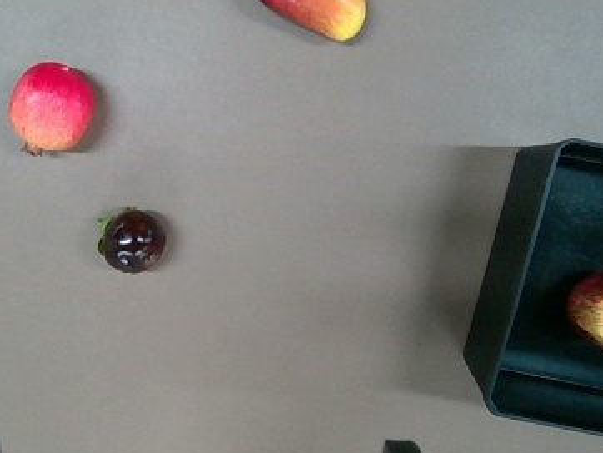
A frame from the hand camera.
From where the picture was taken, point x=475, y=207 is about 65 cm away.
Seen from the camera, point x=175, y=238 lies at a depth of 63 cm.
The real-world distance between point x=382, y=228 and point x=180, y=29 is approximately 27 cm.
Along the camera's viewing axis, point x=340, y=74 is 62 cm out.
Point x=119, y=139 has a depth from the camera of 61 cm.
